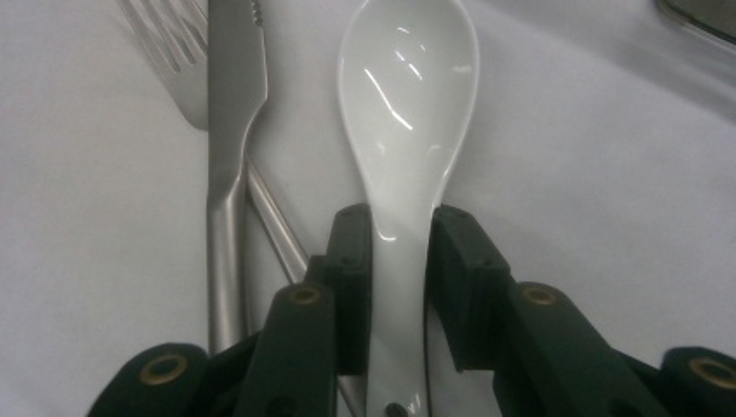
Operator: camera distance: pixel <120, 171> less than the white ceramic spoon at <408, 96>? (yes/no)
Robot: no
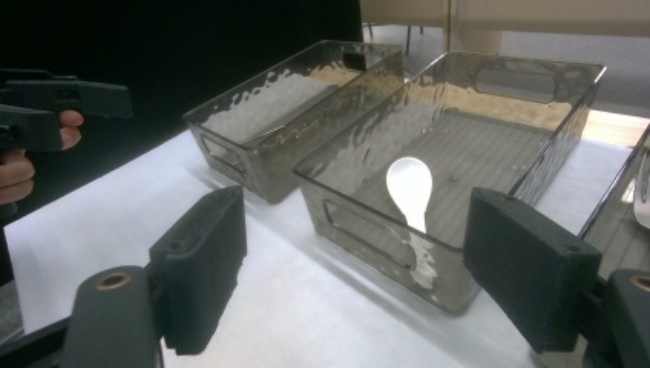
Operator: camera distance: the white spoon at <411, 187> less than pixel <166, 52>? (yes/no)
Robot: yes
